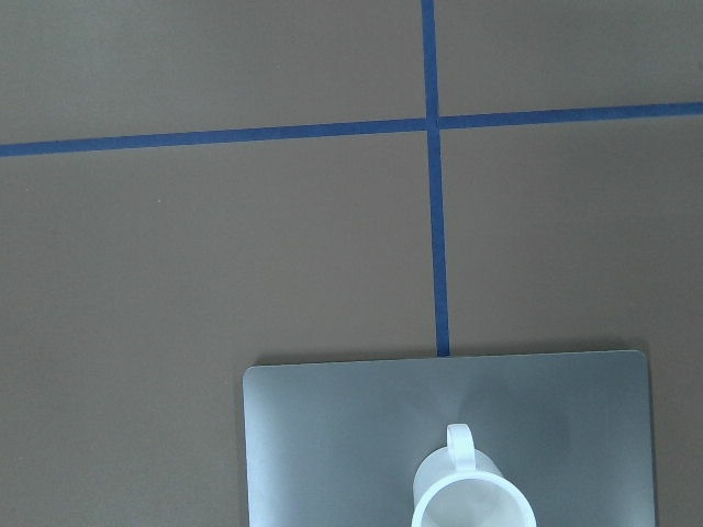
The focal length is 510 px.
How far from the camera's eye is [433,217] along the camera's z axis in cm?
39.1

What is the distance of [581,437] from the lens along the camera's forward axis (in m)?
0.38

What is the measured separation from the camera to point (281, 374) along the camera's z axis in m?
0.39

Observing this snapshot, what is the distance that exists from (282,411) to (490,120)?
10.73 inches

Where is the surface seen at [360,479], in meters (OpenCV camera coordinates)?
(0.007, 0.160, 0.385)

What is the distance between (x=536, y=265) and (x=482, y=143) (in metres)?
0.10

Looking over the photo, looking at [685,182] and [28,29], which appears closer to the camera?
[685,182]

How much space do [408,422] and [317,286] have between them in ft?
0.41

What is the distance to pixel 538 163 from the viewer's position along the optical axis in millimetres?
387

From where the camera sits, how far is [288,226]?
0.40m

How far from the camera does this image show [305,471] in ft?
1.27

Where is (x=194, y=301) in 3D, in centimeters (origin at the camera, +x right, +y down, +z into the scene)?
(-12.3, 2.7, 40.1)

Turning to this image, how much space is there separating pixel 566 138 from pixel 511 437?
0.23 m

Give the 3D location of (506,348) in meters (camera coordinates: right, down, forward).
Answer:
(0.117, 0.062, 0.387)

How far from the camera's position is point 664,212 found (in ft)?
1.25

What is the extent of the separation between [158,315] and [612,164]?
367mm

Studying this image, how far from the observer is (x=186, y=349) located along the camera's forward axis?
401mm

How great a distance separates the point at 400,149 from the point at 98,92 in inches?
9.65

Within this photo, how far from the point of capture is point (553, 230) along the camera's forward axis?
15.20 inches

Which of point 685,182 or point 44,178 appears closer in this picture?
point 685,182
